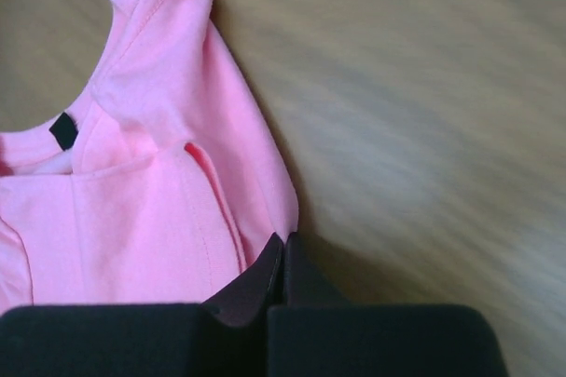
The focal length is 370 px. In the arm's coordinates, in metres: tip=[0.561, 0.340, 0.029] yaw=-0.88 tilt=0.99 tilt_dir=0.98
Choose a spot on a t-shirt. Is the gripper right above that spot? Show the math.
T-shirt: pixel (171, 191)
Where the gripper would land: (291, 240)
Error right in the image: about -0.057 m
Error up in the image: about 0.022 m
Image right, in the arm's axes = (cos(yaw), sin(yaw)) = (cos(-0.88), sin(-0.88)) = (0.637, -0.771)
Image up, in the arm's axes = (-sin(yaw), cos(yaw)) = (0.771, 0.637)
Move = error right * image right + error up * image up = -0.057 * (0.637, -0.771) + 0.022 * (0.771, 0.637) = (-0.019, 0.058) m
New position = tip + move = (0.561, 0.340) + (-0.019, 0.058) = (0.542, 0.398) m
Distance to move = sqrt((-0.019)^2 + 0.058^2) = 0.061 m
Lined up (within 0.02 m)? 0.061 >= 0.02, so no
